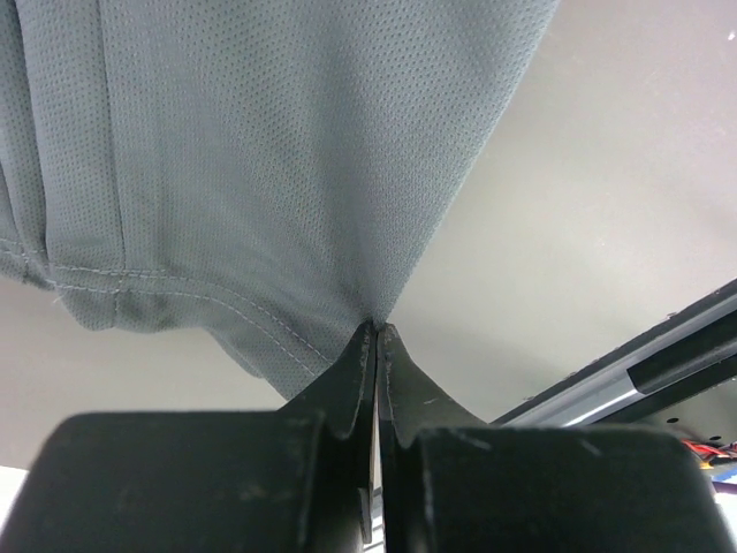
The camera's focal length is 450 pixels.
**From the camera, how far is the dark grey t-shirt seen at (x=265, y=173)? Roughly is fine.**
About 13 centimeters from the camera.

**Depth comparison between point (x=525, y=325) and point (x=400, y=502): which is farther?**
Point (x=525, y=325) sits farther back.

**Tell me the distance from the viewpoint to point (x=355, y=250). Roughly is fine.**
It's roughly 14 centimeters from the lens.

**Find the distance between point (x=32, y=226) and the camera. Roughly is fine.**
Roughly 14 centimeters.

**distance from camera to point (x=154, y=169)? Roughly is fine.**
It's roughly 13 centimeters from the lens.

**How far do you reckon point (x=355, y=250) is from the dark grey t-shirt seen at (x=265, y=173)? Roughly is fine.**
~3 centimeters

